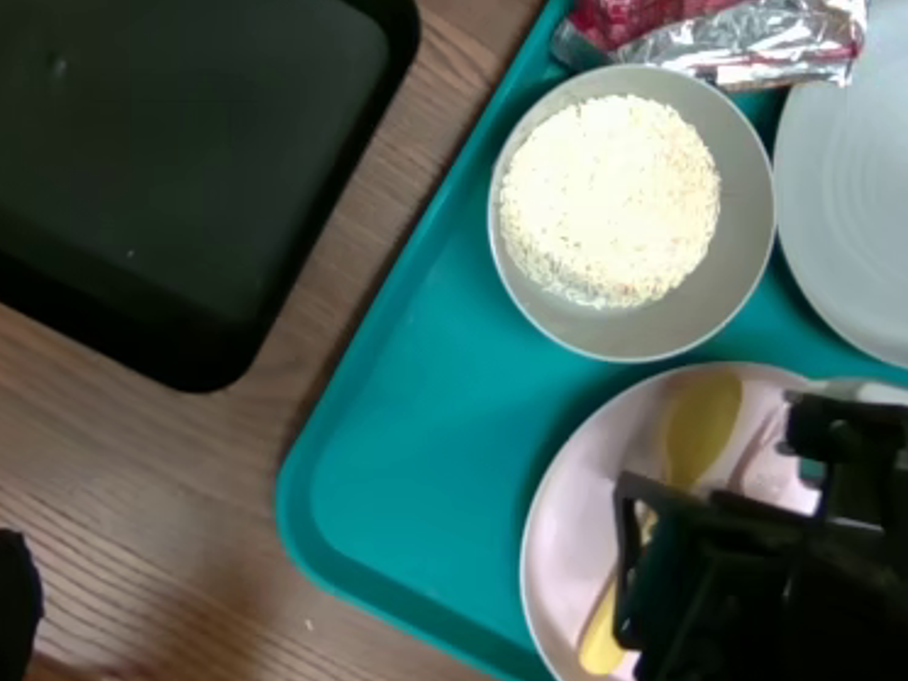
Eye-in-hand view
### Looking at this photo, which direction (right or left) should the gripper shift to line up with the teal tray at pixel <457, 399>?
right

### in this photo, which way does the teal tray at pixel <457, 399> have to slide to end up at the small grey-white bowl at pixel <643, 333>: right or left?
right

